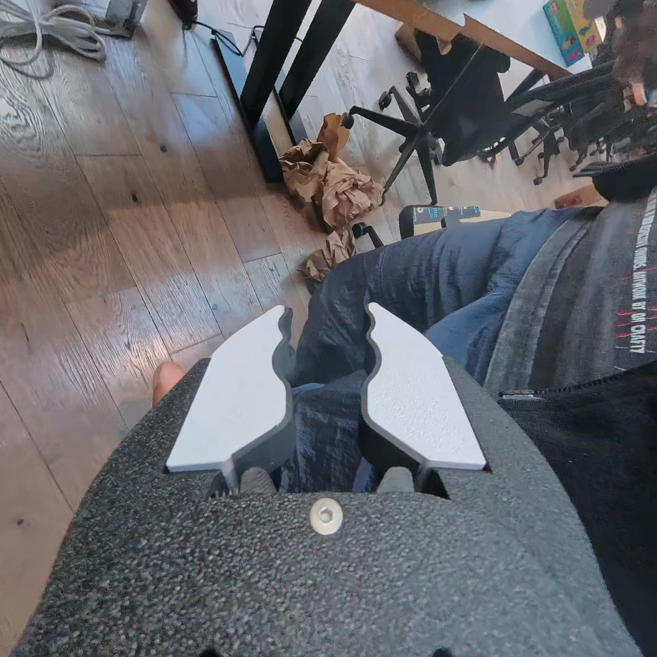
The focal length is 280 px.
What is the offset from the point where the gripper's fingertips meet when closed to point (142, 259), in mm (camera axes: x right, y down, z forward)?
(-556, -196, 680)

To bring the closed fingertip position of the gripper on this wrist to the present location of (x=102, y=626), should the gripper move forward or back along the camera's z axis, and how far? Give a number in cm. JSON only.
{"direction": "back", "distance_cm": 10.6}

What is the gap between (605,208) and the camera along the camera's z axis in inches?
9.72

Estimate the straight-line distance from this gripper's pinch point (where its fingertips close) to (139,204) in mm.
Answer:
972

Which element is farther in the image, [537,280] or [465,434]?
[537,280]

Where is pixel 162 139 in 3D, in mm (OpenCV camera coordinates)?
(-541, -613, 896)

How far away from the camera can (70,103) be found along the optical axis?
0.775m

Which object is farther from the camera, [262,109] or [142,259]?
[262,109]

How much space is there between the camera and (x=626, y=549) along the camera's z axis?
0.132 m

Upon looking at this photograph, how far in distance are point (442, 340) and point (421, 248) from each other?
177 mm

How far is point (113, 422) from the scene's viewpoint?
0.739m

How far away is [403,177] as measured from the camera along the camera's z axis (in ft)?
5.152

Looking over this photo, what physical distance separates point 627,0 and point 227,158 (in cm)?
104.6

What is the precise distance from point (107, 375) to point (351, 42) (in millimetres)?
1931

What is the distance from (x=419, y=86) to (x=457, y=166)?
1.798ft

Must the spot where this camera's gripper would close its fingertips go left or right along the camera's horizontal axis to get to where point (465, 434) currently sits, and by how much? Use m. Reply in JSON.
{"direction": "right", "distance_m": 0.034}

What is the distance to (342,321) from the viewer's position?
1.440 feet

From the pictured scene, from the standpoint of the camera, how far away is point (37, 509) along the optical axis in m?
0.644

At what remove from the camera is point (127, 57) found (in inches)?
34.27

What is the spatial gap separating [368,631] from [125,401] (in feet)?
3.051

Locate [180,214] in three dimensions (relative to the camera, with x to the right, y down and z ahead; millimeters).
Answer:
(-481, -370, 896)

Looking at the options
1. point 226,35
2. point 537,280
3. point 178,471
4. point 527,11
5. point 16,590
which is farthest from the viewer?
point 226,35

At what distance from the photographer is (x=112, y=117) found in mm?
827

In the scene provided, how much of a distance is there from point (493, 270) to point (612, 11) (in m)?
0.254

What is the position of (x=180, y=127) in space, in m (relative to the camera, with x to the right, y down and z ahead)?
(-0.500, -0.679, 0.931)

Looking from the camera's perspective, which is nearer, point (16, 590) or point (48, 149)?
point (16, 590)

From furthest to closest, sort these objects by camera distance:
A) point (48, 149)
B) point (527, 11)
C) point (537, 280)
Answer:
point (527, 11)
point (48, 149)
point (537, 280)
